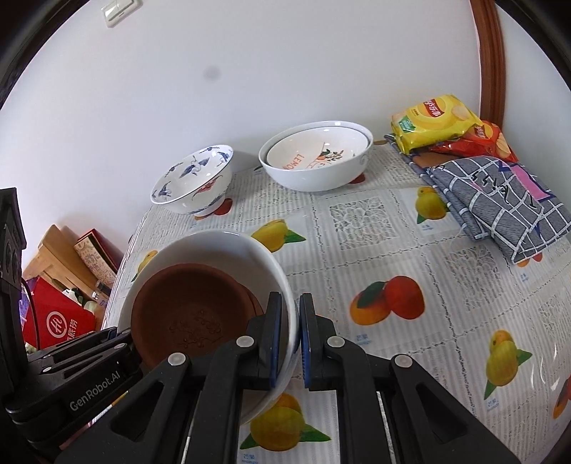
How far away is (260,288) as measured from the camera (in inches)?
5.04

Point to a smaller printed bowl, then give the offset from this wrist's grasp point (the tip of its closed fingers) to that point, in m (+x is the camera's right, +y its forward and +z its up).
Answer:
(314, 153), offset (0.047, 0.286, 0.217)

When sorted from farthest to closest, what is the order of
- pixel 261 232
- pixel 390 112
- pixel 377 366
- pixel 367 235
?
pixel 390 112, pixel 261 232, pixel 367 235, pixel 377 366

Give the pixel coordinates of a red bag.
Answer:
(489, 139)

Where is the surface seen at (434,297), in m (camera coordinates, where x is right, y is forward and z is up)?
(0.158, 0.199, -0.060)

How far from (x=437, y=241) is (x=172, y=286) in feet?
0.955

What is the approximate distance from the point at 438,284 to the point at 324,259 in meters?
0.144

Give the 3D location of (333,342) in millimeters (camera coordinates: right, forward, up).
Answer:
(16, 76, -38)

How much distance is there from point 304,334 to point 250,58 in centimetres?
46.2

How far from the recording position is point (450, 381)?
13.8 cm

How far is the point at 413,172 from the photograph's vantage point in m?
0.336

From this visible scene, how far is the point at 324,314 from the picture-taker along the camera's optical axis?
22.3cm

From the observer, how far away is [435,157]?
0.334m

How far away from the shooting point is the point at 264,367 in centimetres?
6.8

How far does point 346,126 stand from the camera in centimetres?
37.4

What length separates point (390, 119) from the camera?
1.345 feet

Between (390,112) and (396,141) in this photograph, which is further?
(390,112)

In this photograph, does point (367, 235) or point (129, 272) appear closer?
point (367, 235)

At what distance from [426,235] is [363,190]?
0.425 ft
